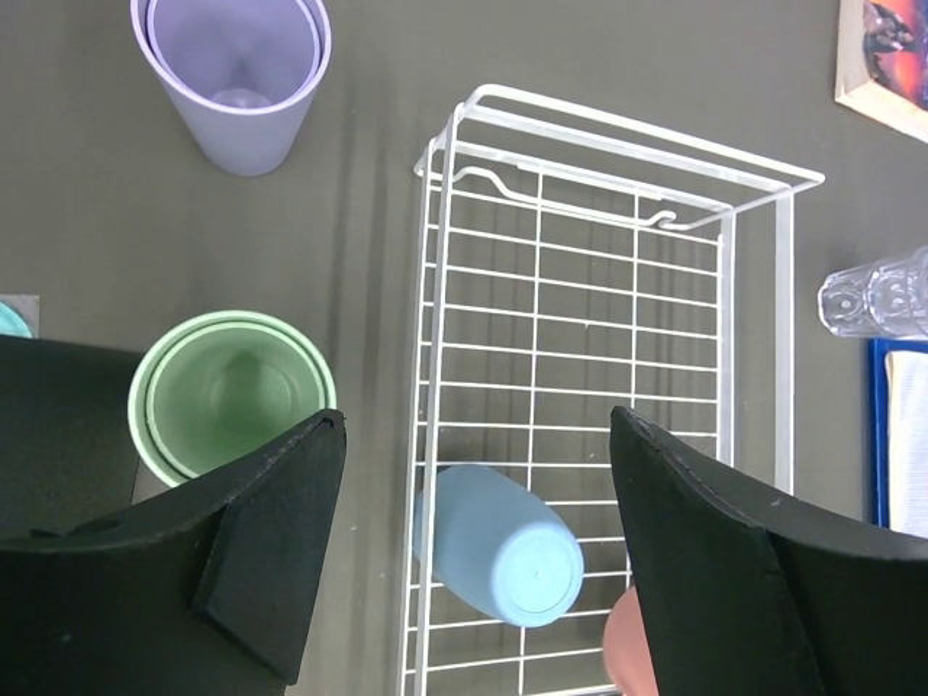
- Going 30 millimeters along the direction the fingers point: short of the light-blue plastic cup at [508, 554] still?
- no
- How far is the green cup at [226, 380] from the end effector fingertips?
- 267 millimeters
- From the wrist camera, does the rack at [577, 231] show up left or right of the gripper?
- right
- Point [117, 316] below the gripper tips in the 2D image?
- no
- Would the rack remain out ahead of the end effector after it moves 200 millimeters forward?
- yes
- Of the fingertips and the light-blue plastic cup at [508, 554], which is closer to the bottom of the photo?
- the light-blue plastic cup at [508, 554]
